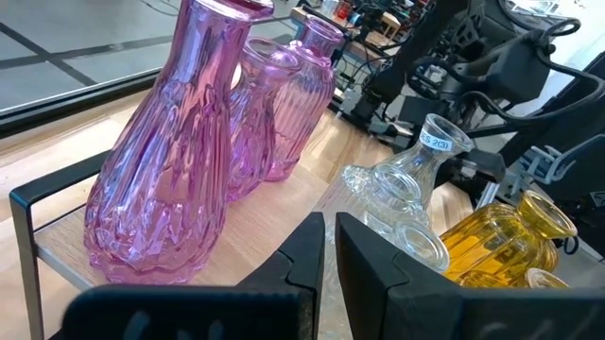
**What distance is the yellow vase at column 498, row 245 from the camera at? Report lengths in centimeters. Leave out the unit.**
19

**Project the fingertip-to-pink ribbed vase at column 269, row 62 vector onto the approach axis: how long is it? Report lengths in centimeters. Leave out the unit.**
9

**From the jaws, how far left or right is the pink ribbed vase at column 269, row 62? Report lengths in centimeters.**
left by 3

**The yellow vase at column 498, row 245, relative to the gripper: left side or right side?**
right

